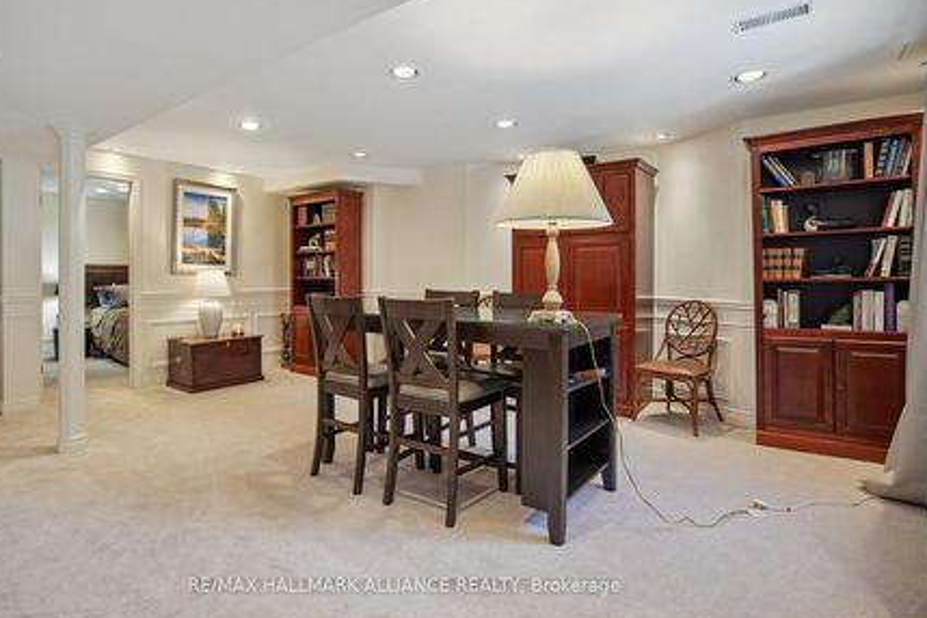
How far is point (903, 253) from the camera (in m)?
3.025
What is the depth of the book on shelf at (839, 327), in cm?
314.6
